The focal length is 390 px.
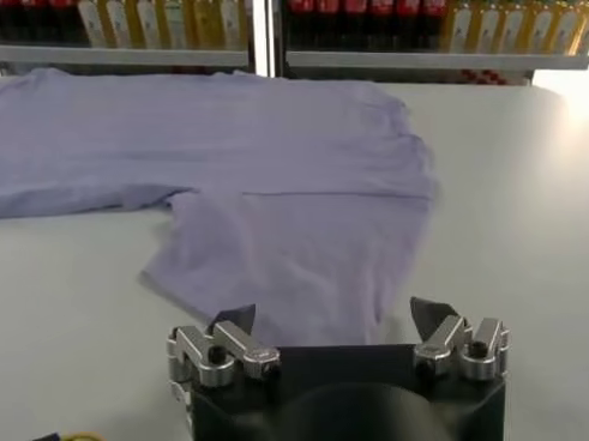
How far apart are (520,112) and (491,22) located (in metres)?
0.686

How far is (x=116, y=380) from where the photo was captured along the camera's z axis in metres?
0.203

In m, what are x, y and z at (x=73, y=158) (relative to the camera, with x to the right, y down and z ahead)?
(-0.212, -0.059, 0.394)

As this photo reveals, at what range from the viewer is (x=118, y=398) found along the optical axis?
19.5 centimetres

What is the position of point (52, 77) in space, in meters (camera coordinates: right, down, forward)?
(-0.357, -0.212, 0.606)

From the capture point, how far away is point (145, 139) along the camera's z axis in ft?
1.404

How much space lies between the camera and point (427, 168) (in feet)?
1.255

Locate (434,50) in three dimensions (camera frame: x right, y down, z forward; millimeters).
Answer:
(396, -478, 1078)

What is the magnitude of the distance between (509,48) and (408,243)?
41.61 inches

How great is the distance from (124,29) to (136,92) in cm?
67.3

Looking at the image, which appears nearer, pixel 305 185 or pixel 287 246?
pixel 287 246

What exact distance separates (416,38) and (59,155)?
38.96 inches

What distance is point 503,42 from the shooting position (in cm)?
105.1

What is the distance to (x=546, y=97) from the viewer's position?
22.19 inches

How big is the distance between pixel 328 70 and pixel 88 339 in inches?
47.87

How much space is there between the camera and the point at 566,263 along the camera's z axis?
10.45 inches

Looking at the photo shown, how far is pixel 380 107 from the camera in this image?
0.515m

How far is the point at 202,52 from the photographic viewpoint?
108.5 centimetres

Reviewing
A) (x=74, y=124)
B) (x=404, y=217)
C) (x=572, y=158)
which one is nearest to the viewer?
(x=404, y=217)

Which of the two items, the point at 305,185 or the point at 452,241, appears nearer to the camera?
the point at 452,241

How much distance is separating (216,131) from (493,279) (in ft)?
1.067

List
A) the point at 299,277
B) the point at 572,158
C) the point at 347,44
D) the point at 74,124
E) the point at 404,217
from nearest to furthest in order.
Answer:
the point at 299,277 < the point at 404,217 < the point at 572,158 < the point at 74,124 < the point at 347,44

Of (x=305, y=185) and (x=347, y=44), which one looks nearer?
(x=305, y=185)
